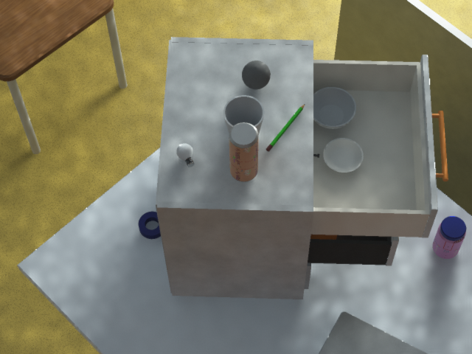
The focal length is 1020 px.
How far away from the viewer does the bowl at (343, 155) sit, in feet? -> 6.9
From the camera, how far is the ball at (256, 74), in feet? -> 6.5
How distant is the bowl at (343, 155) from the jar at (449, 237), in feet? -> 1.1
